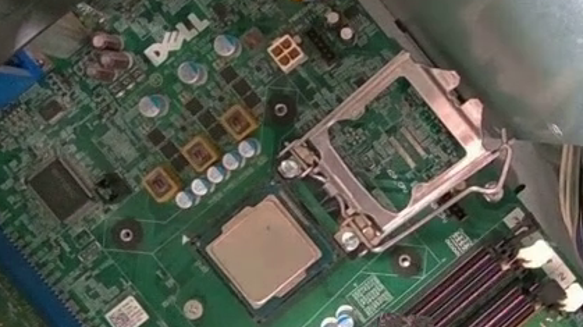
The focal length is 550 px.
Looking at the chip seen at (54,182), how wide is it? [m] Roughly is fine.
About 0.02 m.
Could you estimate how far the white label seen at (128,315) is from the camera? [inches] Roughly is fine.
About 8 in.
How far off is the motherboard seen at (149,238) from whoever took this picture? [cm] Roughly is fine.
About 21 cm.
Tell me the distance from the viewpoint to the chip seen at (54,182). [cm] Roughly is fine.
About 21 cm.
